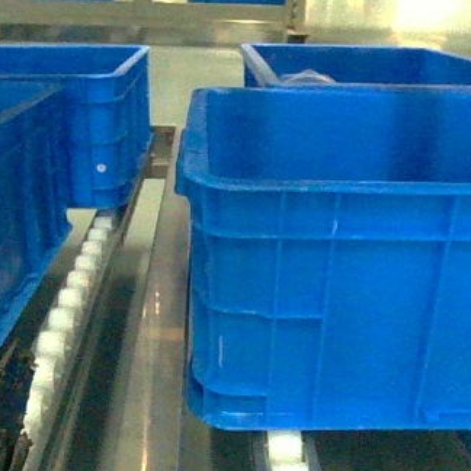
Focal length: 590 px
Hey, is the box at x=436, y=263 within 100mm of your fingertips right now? no
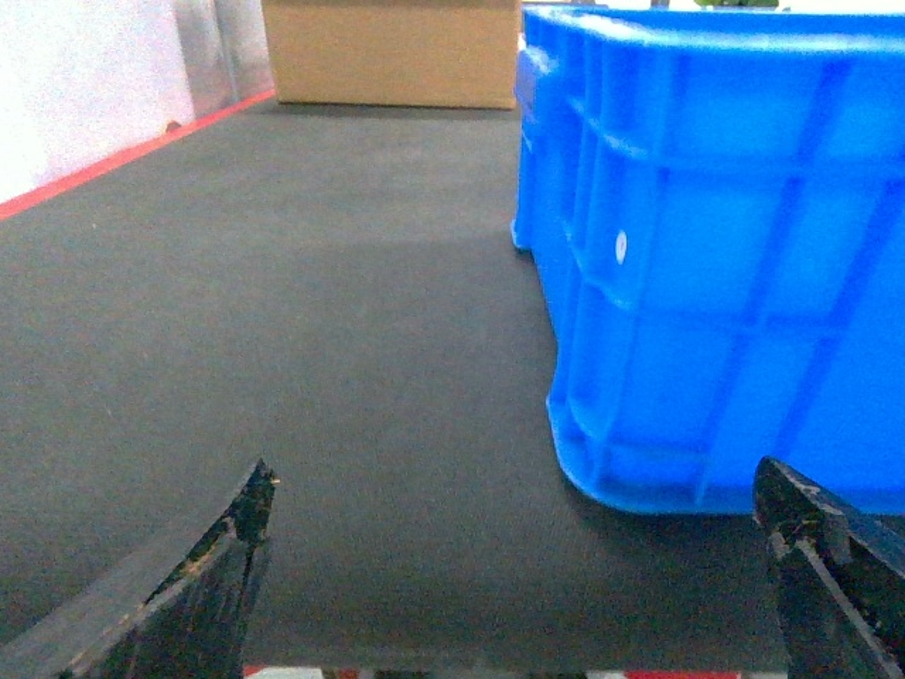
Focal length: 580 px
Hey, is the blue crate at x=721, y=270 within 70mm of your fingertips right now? no
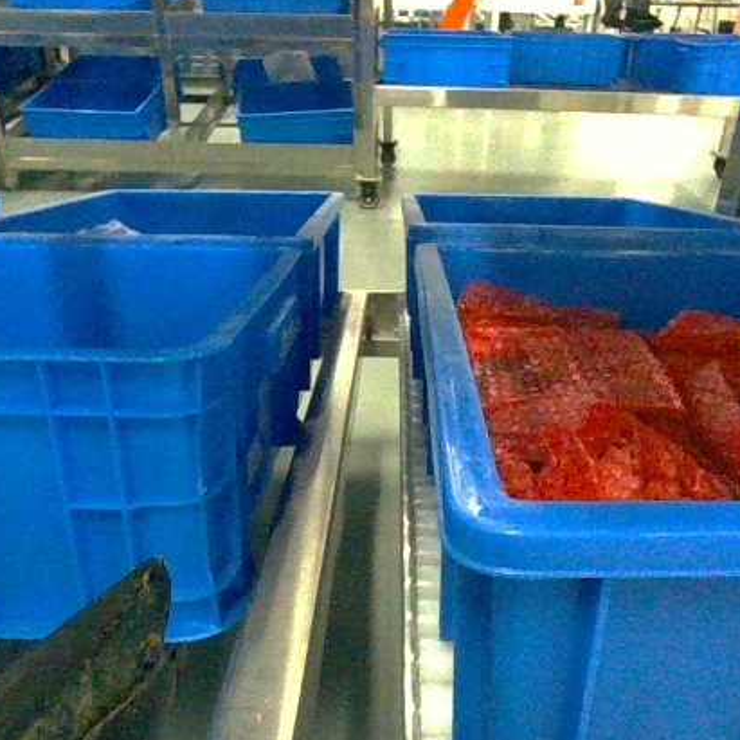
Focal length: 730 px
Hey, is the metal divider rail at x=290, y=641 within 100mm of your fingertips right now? no
